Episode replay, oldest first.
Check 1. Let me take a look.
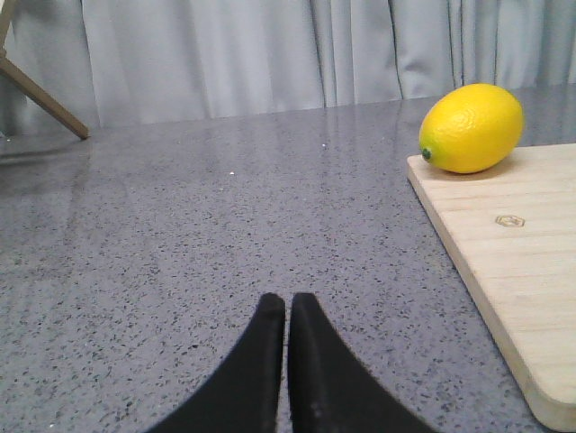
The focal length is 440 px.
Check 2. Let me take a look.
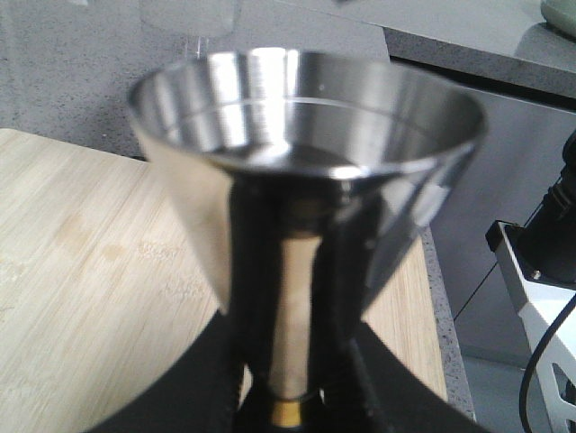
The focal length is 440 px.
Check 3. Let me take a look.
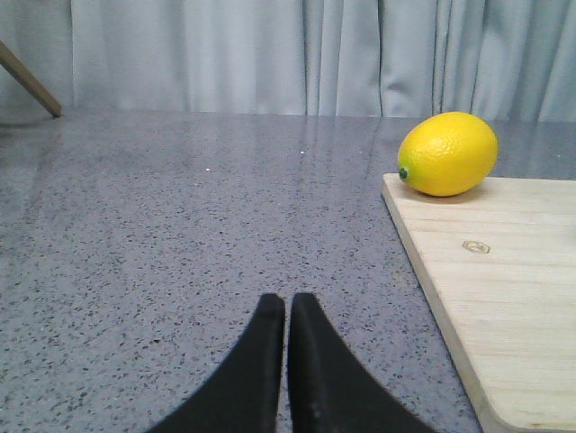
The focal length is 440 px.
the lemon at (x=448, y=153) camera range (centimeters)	34.4
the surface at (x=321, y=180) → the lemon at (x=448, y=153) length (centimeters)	15.1
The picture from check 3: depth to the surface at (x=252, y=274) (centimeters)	29.7
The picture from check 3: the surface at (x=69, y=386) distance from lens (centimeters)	20.7
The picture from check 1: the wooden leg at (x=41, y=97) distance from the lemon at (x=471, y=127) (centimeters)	53.2
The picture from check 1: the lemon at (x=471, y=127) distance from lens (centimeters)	33.4
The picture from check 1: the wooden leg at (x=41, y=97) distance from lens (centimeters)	58.7
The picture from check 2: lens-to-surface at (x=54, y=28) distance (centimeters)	44.6
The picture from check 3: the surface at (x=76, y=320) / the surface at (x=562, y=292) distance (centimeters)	27.5
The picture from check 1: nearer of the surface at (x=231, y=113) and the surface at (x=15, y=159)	surface at (x=15, y=159)
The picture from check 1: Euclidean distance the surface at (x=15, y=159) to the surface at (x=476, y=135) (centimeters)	59.3
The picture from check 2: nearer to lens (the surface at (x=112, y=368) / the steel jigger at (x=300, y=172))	steel jigger at (x=300, y=172)
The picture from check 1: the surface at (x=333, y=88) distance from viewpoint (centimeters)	72.4
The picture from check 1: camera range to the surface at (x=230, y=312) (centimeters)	26.3
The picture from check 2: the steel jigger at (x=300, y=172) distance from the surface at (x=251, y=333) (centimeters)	3.2
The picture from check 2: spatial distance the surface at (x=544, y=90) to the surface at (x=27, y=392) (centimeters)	80.3
